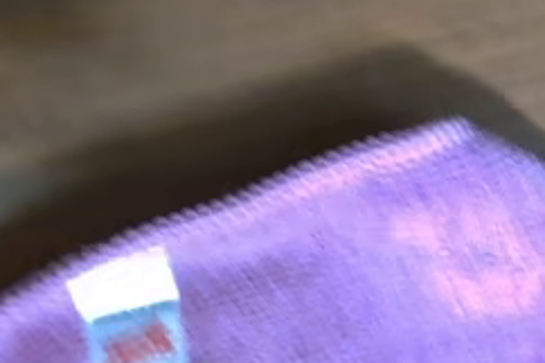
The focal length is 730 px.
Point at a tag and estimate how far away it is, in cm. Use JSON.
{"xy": [122, 291], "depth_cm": 15.8}
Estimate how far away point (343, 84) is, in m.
0.161
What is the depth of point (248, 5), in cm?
15.0
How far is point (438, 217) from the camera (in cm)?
16.7
